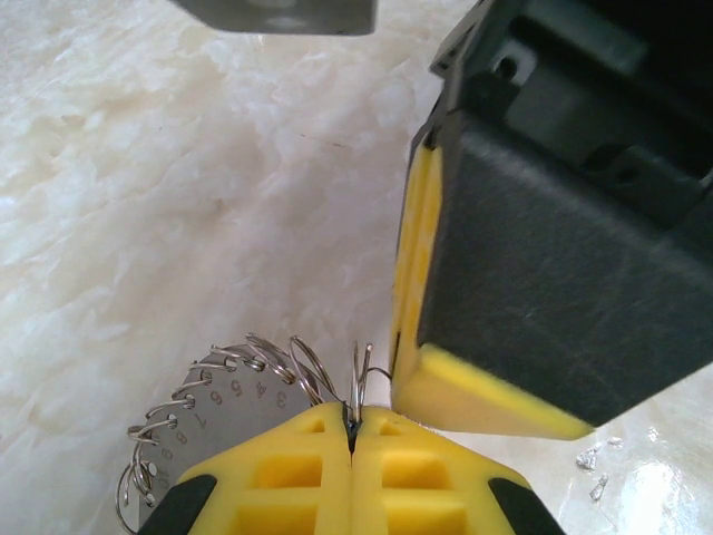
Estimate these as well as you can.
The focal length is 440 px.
sensor-to-spot at pixel 120,159 distance - 27.9 centimeters
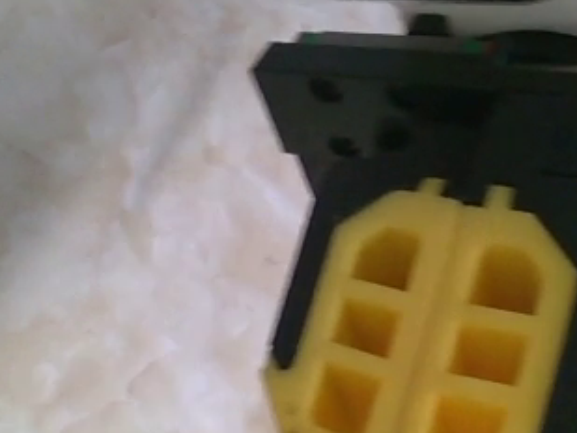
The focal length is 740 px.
sensor-to-spot at pixel 409,116 distance - 13.4 centimeters
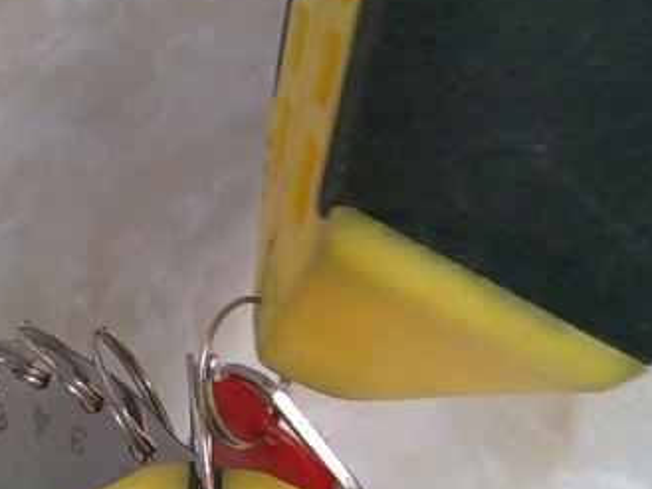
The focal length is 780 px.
sensor-to-spot at pixel 649,361 distance - 7.7 centimeters
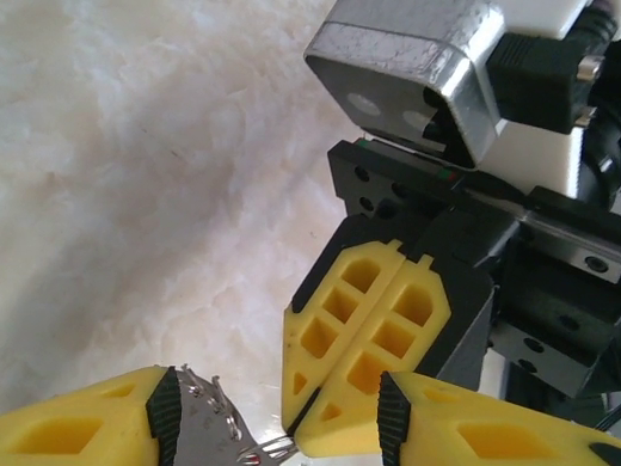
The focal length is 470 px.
sensor-to-spot at pixel 582,172 distance - 16.5 centimeters
